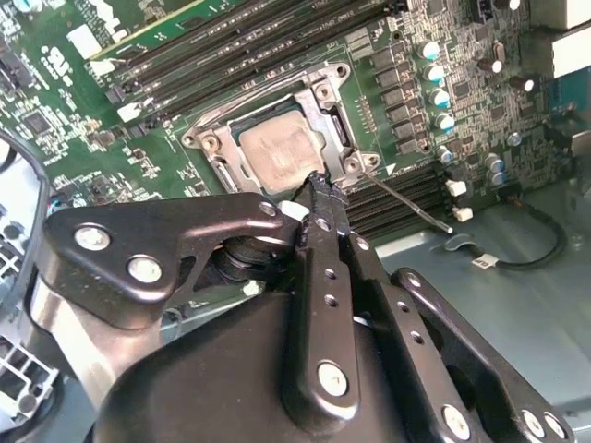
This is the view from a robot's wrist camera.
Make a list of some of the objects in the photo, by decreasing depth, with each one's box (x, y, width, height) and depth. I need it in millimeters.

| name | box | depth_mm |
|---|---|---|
| black cable | [0, 376, 65, 67] | 254 |
| black cable | [0, 130, 51, 192] | 207 |
| black cable | [465, 198, 103, 73] | 191 |
| green motherboard | [0, 0, 570, 210] | 187 |

